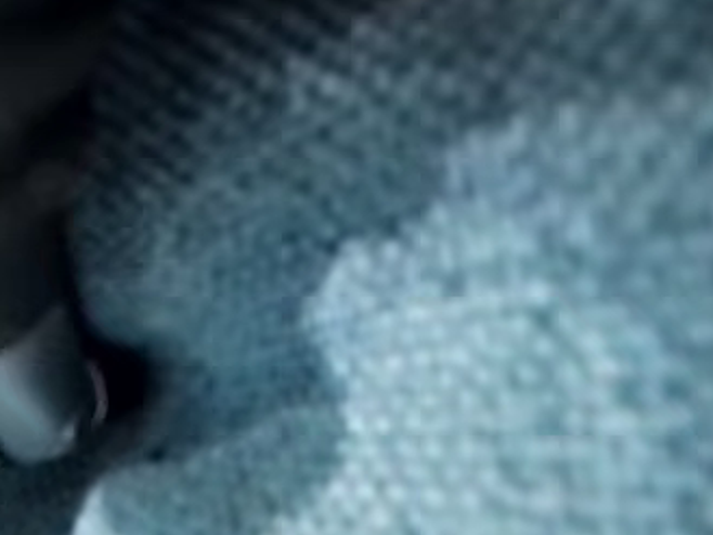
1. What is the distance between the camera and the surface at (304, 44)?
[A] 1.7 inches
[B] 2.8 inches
B
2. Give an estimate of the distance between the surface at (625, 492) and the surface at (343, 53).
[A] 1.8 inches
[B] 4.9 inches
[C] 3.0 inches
A
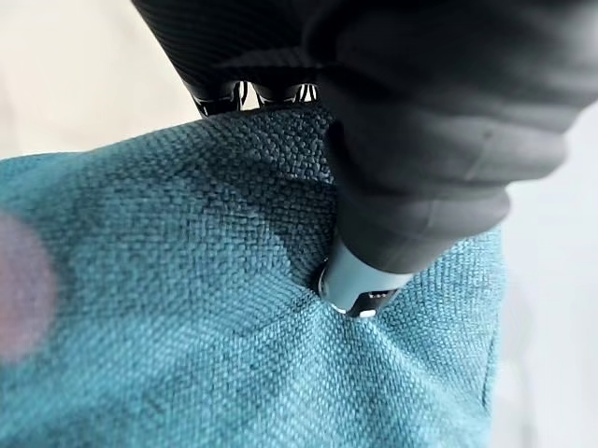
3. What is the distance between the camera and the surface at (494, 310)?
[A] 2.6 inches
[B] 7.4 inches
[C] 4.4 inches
C
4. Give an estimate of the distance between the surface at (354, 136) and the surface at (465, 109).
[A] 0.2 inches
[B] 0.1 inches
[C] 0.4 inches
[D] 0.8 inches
D
